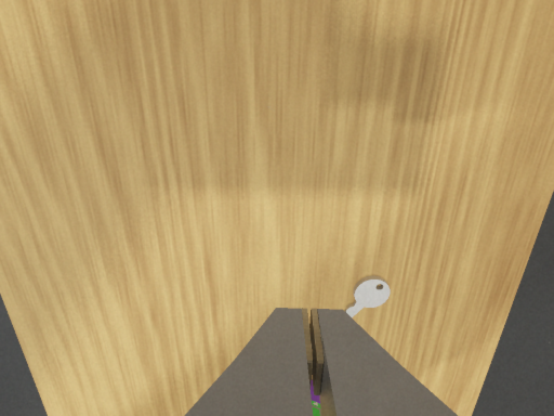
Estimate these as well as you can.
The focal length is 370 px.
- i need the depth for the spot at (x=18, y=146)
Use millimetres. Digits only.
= 163
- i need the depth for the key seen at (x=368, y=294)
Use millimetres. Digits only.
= 200
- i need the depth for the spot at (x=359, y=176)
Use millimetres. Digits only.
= 173
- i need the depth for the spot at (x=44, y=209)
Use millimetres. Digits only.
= 176
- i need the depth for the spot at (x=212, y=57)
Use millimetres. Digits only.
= 149
